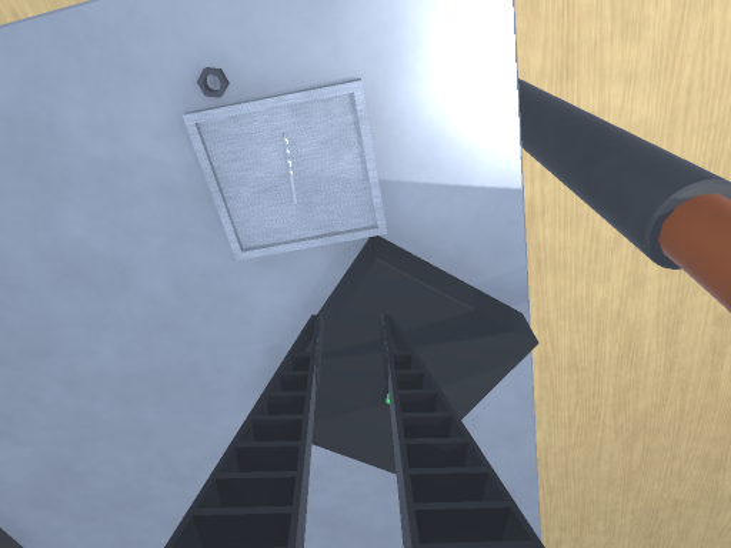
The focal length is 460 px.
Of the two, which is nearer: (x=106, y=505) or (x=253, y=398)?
(x=253, y=398)

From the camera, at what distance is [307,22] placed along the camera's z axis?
1.103 ft

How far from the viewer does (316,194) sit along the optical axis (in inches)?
15.83

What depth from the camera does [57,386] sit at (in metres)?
0.508

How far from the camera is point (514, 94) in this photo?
0.369m

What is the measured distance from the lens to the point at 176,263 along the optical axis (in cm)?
43.5

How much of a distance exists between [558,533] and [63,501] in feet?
6.123

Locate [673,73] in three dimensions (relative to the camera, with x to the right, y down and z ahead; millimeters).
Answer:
(641, -418, 963)

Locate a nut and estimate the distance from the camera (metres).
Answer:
(204,84), 0.349 metres

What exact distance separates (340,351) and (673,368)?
138.4cm

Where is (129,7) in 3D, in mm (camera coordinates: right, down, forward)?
(-167, -188, 327)

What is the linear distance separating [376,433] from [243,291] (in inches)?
8.11

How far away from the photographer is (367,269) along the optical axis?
39.2 cm

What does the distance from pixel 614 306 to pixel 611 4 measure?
0.748 meters

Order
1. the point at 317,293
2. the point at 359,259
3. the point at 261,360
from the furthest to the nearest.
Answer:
the point at 261,360, the point at 317,293, the point at 359,259

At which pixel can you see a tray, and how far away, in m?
(319, 169), 0.390 m

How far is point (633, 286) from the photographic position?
124.1cm

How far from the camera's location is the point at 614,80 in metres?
0.966

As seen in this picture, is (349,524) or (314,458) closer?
(314,458)

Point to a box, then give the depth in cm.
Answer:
[437, 326], 42.4 cm
